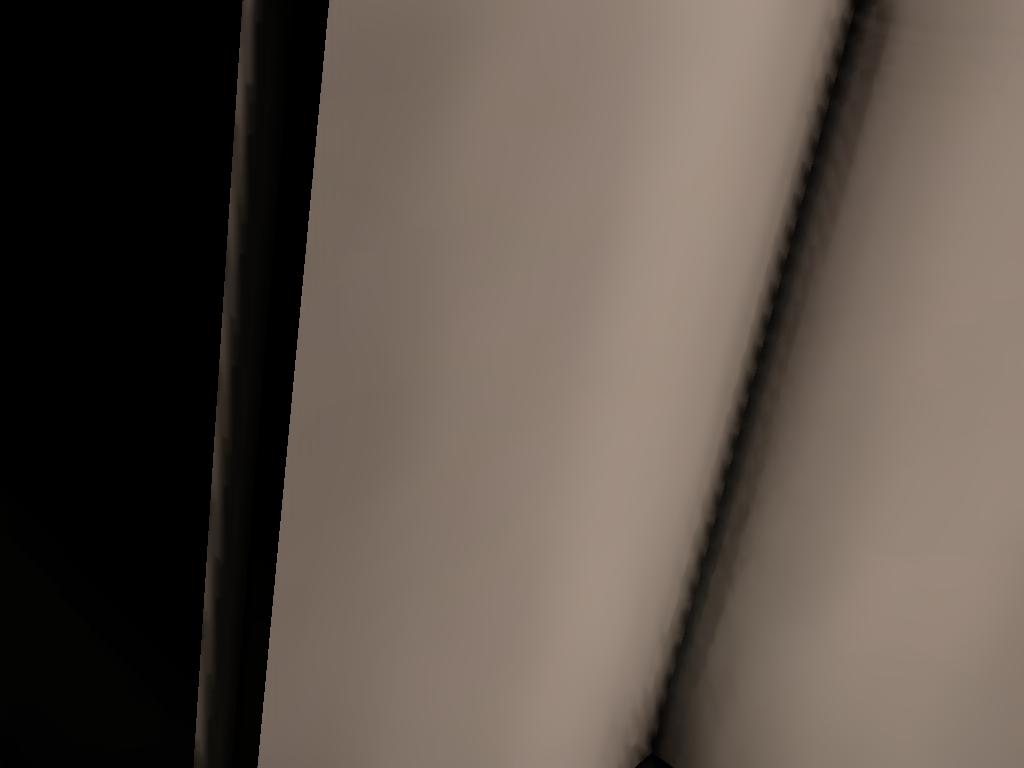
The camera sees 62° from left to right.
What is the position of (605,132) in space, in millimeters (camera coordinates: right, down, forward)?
(117, -314, 1066)

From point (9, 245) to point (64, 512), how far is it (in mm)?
356

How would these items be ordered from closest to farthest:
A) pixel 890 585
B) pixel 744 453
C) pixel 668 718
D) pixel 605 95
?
pixel 605 95 < pixel 890 585 < pixel 744 453 < pixel 668 718

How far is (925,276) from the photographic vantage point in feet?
4.805

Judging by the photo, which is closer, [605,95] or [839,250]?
[605,95]

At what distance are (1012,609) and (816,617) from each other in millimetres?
348

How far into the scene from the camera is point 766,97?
1.349m

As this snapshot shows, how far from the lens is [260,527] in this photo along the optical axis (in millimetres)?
900

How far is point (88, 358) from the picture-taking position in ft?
3.293

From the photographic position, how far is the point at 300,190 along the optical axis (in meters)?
0.779

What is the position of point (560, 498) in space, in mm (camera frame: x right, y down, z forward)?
(73, 172, 1283)

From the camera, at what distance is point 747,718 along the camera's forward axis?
5.927 ft

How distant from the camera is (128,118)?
34.12 inches

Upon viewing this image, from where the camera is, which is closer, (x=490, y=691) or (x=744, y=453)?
(x=490, y=691)

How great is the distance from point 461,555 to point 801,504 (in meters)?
0.823

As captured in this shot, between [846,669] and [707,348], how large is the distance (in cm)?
70.3

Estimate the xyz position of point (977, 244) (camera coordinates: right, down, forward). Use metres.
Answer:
(0.766, -0.230, 1.406)

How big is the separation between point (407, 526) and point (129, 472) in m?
0.323

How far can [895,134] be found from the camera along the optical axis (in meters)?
1.466

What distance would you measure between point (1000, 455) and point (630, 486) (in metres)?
0.618

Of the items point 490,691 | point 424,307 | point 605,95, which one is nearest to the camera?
point 424,307

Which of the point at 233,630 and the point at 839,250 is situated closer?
the point at 233,630

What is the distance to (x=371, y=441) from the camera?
0.936 m
